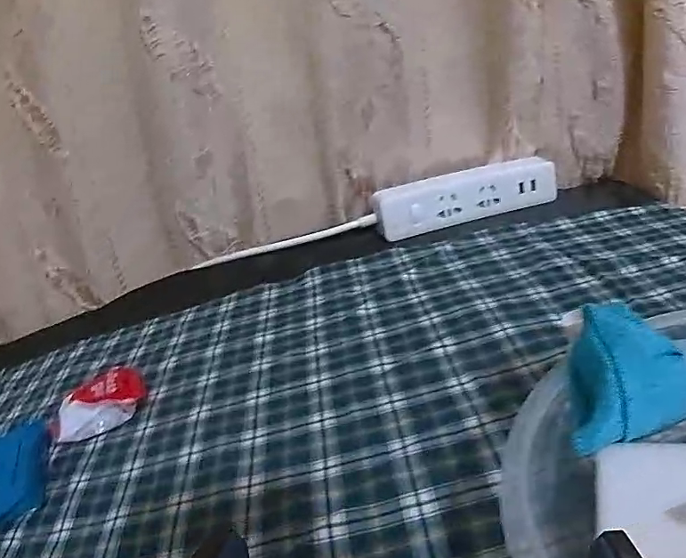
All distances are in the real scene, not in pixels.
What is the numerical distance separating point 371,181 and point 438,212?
7.4 centimetres

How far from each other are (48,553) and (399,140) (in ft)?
1.474

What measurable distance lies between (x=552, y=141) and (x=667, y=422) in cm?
42.3

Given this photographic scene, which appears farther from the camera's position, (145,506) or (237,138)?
(237,138)

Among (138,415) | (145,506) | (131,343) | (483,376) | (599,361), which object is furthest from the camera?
(131,343)

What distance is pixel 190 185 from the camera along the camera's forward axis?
1.676ft

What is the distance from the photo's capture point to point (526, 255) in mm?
417

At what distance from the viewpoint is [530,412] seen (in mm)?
199

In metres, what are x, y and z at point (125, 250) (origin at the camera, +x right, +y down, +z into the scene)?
(-0.223, -0.036, 0.536)

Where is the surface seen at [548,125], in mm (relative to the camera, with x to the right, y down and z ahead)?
(203, -165, 523)

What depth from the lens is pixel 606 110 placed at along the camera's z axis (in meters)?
0.517

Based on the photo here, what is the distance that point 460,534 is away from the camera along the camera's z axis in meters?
0.190

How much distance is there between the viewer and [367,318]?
15.03 inches

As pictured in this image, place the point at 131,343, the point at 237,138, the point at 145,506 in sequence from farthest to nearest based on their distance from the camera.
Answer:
the point at 237,138 → the point at 131,343 → the point at 145,506

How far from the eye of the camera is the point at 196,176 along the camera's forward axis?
50.7cm

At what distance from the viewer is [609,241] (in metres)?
0.416

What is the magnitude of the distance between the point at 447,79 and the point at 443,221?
0.140 meters

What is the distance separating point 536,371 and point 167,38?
409mm

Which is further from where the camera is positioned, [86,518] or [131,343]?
[131,343]

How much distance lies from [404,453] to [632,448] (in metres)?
0.106

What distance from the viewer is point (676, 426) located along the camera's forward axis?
19.2 centimetres

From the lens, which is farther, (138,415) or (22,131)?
(22,131)

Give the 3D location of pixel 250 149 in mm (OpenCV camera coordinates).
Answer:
(-89, -124, 511)
